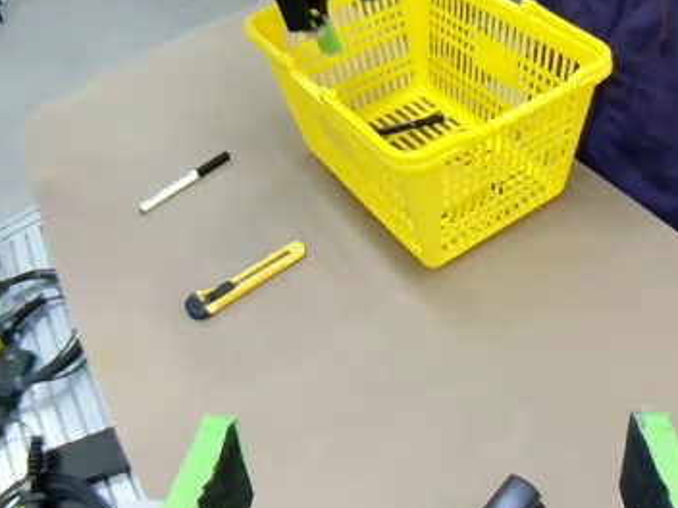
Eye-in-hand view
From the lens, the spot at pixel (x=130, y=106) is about 105 cm away.
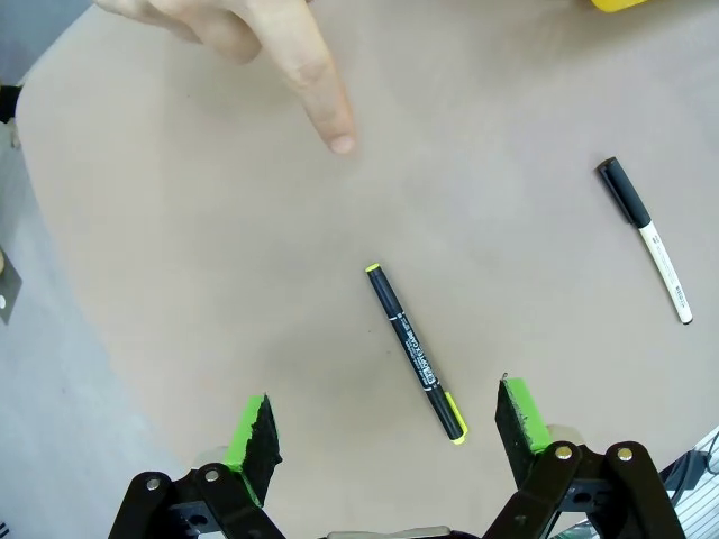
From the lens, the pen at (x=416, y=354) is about 25 cm away.
